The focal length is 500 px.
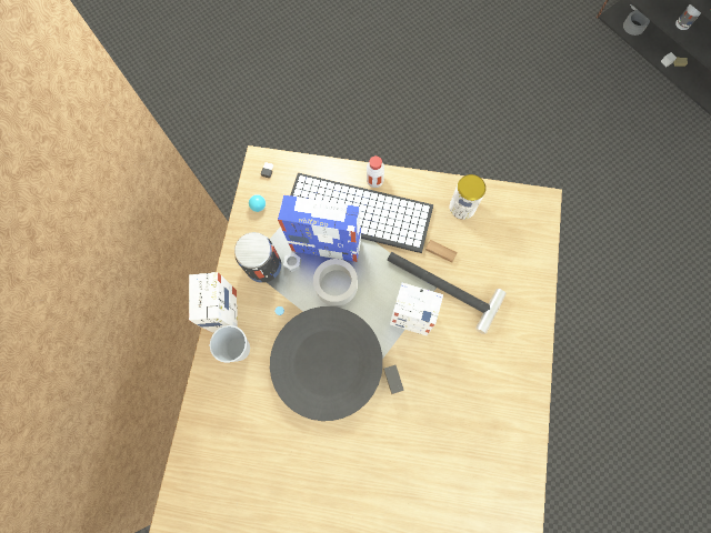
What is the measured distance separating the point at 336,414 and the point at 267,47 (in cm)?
197.3

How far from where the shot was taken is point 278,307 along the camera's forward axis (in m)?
1.198

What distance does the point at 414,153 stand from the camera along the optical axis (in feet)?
7.411

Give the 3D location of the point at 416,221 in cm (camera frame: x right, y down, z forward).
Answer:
(15.0, -11.1, 123.7)

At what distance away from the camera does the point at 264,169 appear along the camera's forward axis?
1288 mm

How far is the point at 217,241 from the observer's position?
1895mm

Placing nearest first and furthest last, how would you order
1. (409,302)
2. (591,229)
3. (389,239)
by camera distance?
(409,302) < (389,239) < (591,229)

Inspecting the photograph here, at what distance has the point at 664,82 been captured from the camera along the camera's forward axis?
2.337 m

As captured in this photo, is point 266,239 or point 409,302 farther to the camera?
point 266,239

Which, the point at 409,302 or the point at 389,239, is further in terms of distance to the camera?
the point at 389,239

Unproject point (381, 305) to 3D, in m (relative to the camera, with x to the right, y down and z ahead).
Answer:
(0.062, 0.094, 1.195)

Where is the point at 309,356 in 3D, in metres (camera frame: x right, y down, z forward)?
(-0.107, 0.210, 1.160)

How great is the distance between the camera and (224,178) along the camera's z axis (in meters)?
2.244

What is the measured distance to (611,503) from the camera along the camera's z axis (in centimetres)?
183.2

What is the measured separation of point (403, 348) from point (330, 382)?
187 mm

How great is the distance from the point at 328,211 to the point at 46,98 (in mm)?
555

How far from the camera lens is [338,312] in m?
1.174

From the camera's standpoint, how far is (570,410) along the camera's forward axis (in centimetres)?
192.8

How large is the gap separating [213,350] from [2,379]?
0.380 meters

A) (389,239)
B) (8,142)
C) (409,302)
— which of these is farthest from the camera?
(389,239)

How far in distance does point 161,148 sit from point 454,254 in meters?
0.834

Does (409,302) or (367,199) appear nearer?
(409,302)

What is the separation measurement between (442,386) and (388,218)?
1.394ft
